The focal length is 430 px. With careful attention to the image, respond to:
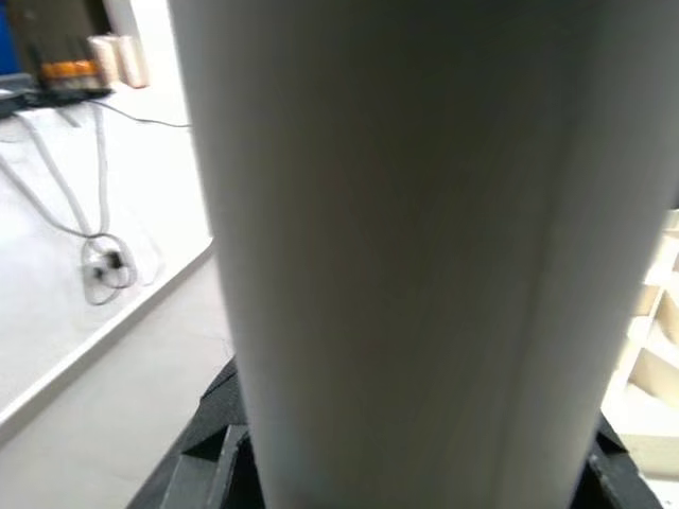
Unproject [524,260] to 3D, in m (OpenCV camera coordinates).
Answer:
(0.033, 0.002, 0.076)

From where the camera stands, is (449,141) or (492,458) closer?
(449,141)

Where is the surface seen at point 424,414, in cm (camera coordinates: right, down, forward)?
(1.8, 3.5, 8.9)

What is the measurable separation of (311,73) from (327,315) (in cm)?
4.3

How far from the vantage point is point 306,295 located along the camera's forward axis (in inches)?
3.24

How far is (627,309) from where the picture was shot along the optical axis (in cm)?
7.9

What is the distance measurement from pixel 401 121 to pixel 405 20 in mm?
16

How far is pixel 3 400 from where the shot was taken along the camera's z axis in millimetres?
1149

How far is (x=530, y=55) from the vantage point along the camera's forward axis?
0.218 feet

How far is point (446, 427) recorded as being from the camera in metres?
0.09

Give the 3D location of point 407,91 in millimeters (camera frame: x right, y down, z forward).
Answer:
(11, -25, 69)

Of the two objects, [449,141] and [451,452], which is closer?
[449,141]

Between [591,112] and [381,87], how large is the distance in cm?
3.5

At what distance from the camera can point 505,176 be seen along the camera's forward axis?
7.1 centimetres

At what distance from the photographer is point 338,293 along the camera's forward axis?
3.18 inches

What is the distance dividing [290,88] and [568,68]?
4.5 centimetres

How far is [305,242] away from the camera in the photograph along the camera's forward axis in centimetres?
8.0

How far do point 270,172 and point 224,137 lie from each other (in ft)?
0.03

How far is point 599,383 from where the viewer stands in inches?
3.50

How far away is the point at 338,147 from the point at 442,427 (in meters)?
0.06
